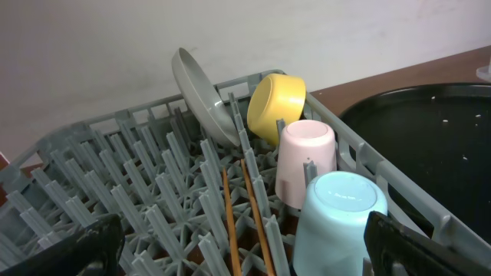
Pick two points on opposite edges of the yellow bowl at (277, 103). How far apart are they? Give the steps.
Actual size ≈ 10.3 cm
Edges: (261, 136), (291, 76)
Size in pixels = √((291 − 261)² + (136 − 76)²) = 67 px
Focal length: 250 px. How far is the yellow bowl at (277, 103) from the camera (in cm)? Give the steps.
Distance from the camera = focal length × actual size ÷ size in pixels = 250 × 10.3 ÷ 67 = 38.4 cm
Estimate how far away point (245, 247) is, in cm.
27.3
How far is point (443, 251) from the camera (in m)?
0.063
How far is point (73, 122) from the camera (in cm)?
59.7
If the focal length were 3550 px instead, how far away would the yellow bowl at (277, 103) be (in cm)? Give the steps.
Distance from the camera = focal length × actual size ÷ size in pixels = 3550 × 10.3 ÷ 67 = 545.7 cm
